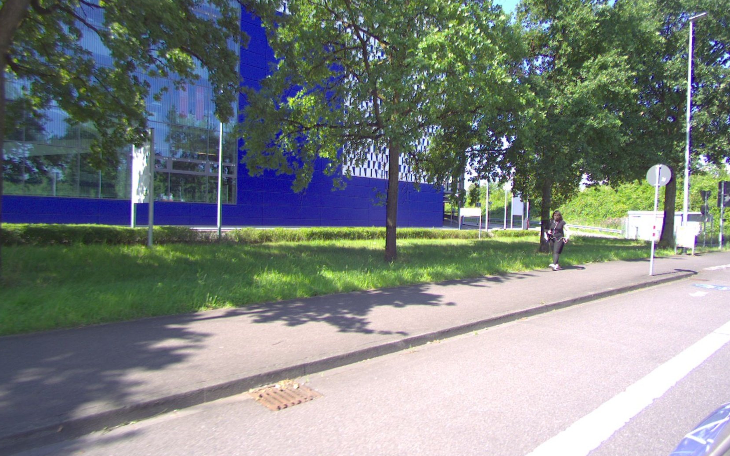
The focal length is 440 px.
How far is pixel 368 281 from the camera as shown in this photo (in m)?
8.35

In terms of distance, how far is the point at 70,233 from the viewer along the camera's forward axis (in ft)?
45.2

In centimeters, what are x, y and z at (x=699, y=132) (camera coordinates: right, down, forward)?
(1676, -463, 2243)

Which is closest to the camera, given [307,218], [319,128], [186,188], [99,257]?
[99,257]

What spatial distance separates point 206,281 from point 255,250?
22.3 feet

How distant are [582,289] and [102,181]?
145ft

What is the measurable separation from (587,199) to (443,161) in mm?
52045

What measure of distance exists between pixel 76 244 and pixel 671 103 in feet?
93.9

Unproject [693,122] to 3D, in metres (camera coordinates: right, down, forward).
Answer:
(16.12, -5.02, 21.94)

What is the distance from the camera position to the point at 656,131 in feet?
90.4

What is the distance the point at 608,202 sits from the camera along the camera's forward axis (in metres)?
61.2

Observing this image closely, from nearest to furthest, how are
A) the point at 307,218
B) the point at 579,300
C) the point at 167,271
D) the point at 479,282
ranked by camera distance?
the point at 579,300
the point at 479,282
the point at 167,271
the point at 307,218

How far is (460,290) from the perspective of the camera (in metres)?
8.41

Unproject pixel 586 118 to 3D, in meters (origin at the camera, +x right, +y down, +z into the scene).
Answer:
(7.86, -3.76, 15.75)

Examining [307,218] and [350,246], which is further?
[307,218]

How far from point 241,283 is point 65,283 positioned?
306cm

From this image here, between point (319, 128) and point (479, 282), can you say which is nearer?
point (479, 282)

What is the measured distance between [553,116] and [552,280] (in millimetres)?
9677

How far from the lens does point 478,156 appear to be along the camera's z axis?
20.6m

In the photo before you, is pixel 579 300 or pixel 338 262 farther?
pixel 338 262

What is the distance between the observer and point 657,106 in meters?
23.3

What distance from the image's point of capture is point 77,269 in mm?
10006

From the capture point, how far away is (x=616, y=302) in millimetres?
8381
